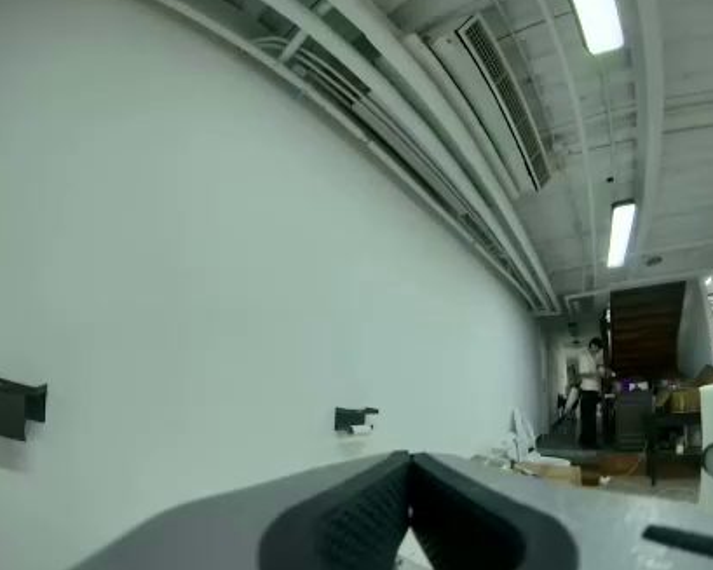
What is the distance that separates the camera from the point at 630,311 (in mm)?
2879

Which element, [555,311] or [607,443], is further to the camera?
[555,311]

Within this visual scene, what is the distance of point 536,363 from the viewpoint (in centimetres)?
358.2

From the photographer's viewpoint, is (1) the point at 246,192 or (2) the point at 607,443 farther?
(2) the point at 607,443

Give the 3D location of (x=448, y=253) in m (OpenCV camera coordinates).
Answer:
(0.707, -0.258, 1.965)

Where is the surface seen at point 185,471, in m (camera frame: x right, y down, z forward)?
(-0.522, 0.506, 0.608)

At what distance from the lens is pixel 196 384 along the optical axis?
71.8 centimetres

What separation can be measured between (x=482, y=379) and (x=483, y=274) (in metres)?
1.050

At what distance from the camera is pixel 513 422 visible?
7.854 ft

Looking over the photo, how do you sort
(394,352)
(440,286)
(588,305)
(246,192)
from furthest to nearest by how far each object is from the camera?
(588,305), (440,286), (394,352), (246,192)

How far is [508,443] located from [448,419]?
0.767m

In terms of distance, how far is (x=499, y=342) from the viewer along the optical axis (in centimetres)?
243.1

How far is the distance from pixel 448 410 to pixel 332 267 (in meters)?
1.203

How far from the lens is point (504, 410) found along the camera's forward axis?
2.245 metres

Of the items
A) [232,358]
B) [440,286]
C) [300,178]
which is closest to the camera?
[232,358]

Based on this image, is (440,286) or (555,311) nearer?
(440,286)

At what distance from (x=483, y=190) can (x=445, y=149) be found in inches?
19.22

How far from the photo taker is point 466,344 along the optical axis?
1.891 m

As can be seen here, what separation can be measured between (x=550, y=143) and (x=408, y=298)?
1516mm

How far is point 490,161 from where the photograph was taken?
4.897 feet

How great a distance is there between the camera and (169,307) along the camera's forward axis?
729 mm

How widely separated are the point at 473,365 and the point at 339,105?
204.0 centimetres

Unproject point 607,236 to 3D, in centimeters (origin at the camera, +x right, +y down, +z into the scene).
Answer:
(264.9, -64.1, 206.2)
